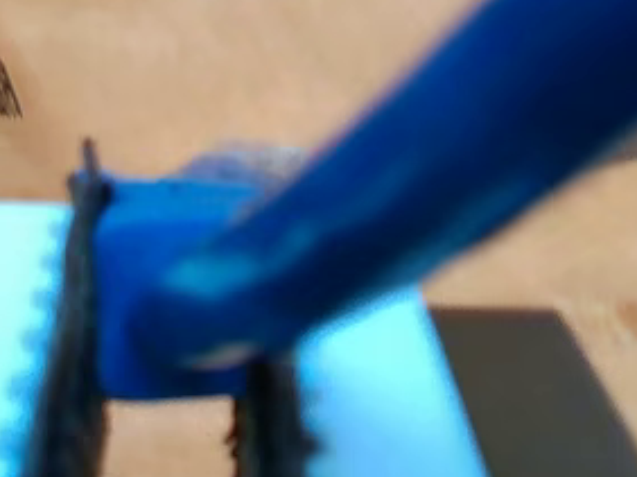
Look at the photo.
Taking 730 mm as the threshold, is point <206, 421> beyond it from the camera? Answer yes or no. no
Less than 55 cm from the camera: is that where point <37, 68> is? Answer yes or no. yes
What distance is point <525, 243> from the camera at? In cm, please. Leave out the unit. 38
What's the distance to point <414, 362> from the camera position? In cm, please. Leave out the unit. 9
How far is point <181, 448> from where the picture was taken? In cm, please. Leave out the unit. 43
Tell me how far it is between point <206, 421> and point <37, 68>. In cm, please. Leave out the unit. 13
